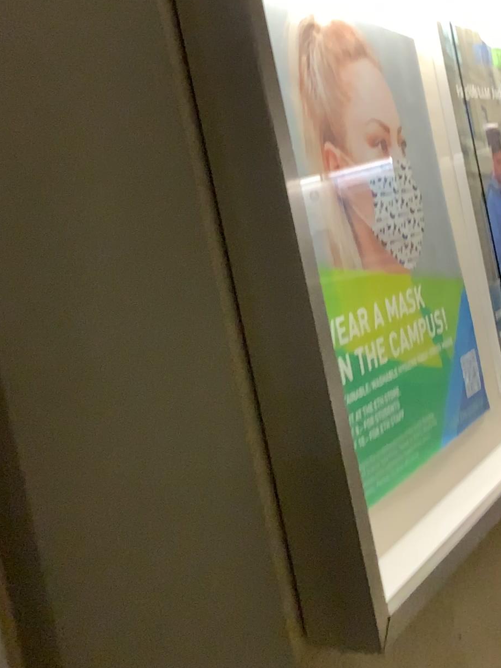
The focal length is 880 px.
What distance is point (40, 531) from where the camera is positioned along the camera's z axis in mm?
1129

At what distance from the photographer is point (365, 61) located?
209 centimetres

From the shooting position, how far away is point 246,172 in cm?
154

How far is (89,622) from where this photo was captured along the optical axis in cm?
118

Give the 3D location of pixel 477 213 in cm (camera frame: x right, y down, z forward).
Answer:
(67, -35, 255)

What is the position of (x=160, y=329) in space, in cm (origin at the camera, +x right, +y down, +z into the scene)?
(-14, -1, 134)

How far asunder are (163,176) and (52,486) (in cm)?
51

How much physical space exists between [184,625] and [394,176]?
124 centimetres

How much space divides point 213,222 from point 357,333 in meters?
0.48

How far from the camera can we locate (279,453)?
63.9 inches

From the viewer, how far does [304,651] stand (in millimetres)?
1730

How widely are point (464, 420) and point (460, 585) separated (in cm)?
42

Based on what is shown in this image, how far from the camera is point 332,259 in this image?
1.86 meters

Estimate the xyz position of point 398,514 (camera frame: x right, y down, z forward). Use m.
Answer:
(0.33, 0.40, 1.98)

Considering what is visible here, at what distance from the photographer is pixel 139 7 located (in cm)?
137

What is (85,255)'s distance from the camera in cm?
123
